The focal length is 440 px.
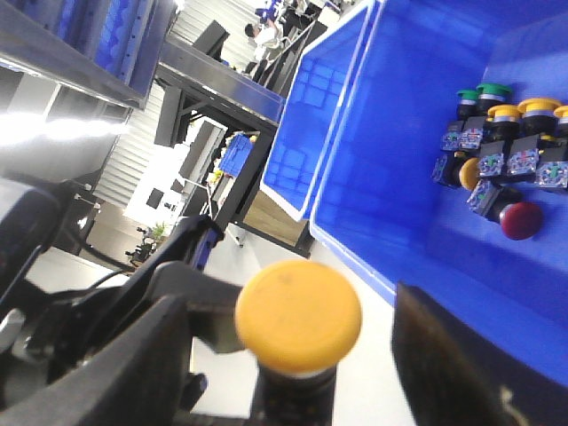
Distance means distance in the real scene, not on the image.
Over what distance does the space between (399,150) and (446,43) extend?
0.145 m

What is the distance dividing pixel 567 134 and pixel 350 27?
410 millimetres

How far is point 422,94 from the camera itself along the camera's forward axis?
0.556 m

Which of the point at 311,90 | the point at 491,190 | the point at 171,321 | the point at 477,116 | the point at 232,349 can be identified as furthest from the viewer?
the point at 311,90

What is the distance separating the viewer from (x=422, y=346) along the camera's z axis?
0.313 feet

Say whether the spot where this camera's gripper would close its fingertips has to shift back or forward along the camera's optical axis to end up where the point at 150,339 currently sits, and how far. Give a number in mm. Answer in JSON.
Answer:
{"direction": "back", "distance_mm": 27}

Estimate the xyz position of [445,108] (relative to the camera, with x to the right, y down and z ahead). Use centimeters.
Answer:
(21.1, -12.1, 56.5)

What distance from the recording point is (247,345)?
0.414ft

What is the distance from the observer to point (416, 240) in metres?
0.582

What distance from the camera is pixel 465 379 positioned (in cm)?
7.5

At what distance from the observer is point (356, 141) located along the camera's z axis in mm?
549

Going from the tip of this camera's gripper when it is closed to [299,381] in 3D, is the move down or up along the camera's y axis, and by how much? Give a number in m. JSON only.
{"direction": "down", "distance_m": 0.026}

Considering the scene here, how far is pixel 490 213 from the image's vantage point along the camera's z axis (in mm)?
448

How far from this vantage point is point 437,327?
90 mm

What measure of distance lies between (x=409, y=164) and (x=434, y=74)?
0.380 feet

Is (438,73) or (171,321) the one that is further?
(438,73)

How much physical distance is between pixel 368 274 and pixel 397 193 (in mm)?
230

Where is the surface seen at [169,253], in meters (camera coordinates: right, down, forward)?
(-0.055, 0.025, 0.216)

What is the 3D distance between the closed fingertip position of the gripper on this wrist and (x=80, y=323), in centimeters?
10.2

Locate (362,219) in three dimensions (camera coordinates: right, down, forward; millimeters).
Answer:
(105, 22, 565)

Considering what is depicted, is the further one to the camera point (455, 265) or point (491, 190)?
point (455, 265)

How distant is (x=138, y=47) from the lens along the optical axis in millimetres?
879

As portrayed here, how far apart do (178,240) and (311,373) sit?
118 mm

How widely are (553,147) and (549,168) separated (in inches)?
0.76

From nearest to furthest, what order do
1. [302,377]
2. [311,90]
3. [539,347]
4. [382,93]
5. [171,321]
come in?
[171,321], [302,377], [539,347], [382,93], [311,90]

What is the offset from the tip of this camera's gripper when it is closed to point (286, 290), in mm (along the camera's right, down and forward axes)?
(-1, -5, 18)

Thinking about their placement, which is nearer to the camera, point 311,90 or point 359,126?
point 359,126
